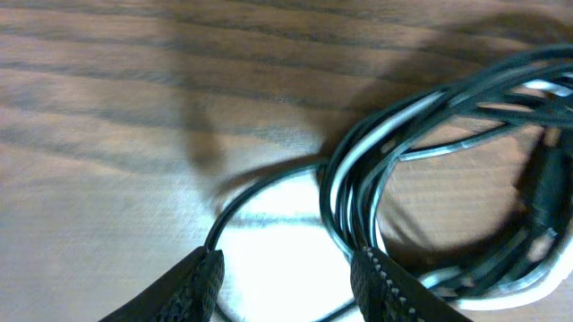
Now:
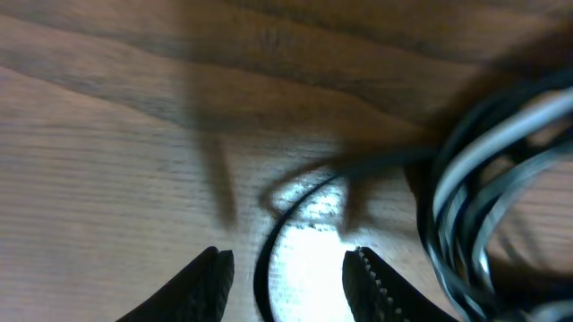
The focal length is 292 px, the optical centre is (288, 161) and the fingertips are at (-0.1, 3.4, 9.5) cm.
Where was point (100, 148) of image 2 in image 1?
[74, 197]
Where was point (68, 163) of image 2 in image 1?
[48, 212]
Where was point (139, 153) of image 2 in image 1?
[106, 198]
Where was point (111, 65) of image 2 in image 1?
[83, 133]
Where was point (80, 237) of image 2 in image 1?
[57, 274]
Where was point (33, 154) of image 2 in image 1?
[18, 209]
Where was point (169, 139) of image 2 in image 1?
[130, 184]
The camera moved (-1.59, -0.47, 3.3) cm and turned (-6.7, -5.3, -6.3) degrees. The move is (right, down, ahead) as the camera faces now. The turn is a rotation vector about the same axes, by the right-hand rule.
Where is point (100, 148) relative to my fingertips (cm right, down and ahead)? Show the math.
In image 1: (74, 197)
Lens distortion: small, but the point shifts too little to triangulate reliably
Depth ≈ 9.3 cm
Right of the camera = (x - centre x) · depth / focal length = (100 - 288) · 9.3 / 292 = -6.0 cm
Down from the camera = (y - centre y) · depth / focal length = (148 - 161) · 9.3 / 292 = -0.4 cm
From the fingertips = (right, down, depth) - fingertips = (-6.0, -0.4, 9.3) - (-0.1, 3.4, 9.5) = (-5.9, -3.8, -0.2) cm
Between the fingers? no
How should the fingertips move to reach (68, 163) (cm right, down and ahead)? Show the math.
In image 1: (48, 212)
Lens distortion: small, but the point shifts too little to triangulate reliably
Depth ≈ 9.6 cm
Right of the camera = (x - centre x) · depth / focal length = (68 - 288) · 9.6 / 292 = -7.2 cm
Down from the camera = (y - centre y) · depth / focal length = (163 - 161) · 9.6 / 292 = 0.1 cm
From the fingertips = (right, down, depth) - fingertips = (-7.2, 0.1, 9.6) - (-0.1, 3.4, 9.5) = (-7.1, -3.3, 0.1) cm
Between the fingers? no
